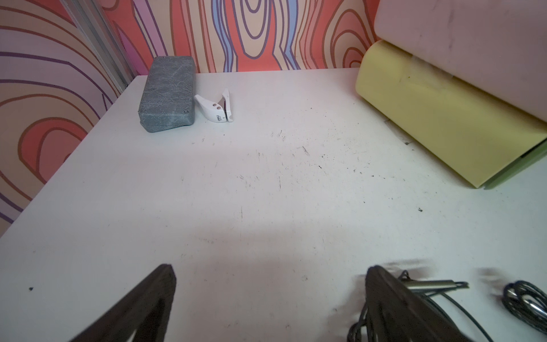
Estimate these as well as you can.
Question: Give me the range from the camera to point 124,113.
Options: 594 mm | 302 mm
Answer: 302 mm

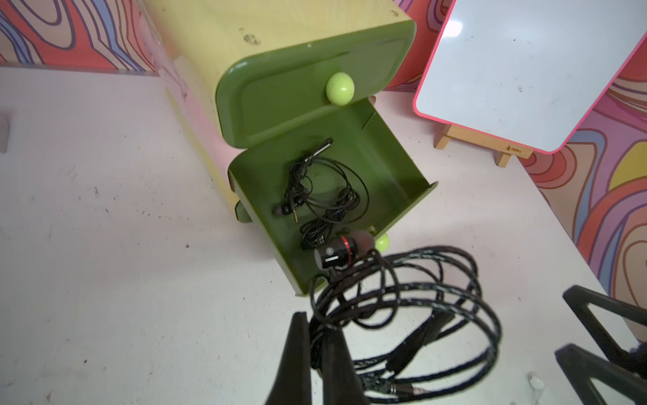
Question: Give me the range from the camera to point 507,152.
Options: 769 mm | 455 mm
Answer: 455 mm

